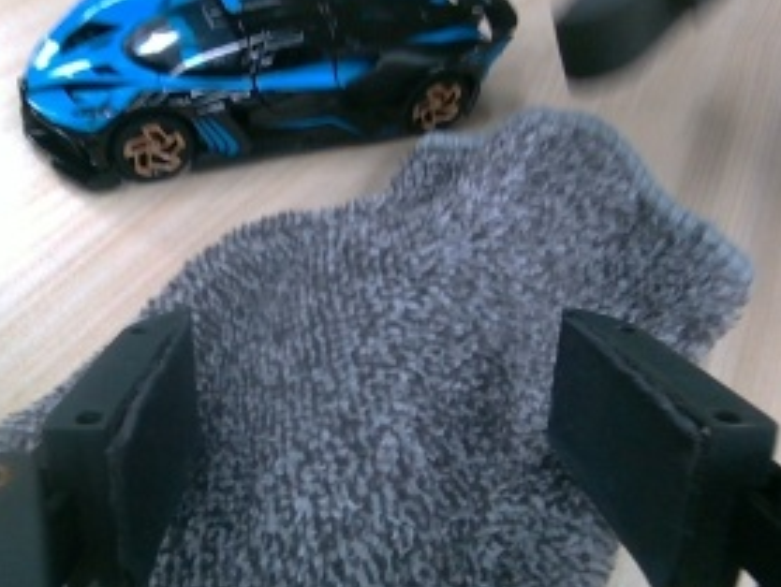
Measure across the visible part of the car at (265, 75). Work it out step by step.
Real size ~ 14.1 cm
Endpoints: (20, 95), (497, 58)
Apparent size = sqrt((497 - 20)**2 + (95 - 58)**2) = 478 px
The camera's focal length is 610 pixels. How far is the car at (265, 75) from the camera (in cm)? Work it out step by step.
Depth = focal length * real size / apparent size = 610 * 14.1 / 478 = 18.0 cm
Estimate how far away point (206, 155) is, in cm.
17.6
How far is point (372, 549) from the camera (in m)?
0.09
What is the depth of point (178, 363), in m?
0.09
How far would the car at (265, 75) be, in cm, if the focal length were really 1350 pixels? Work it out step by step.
Depth = focal length * real size / apparent size = 1350 * 14.1 / 478 = 39.8 cm
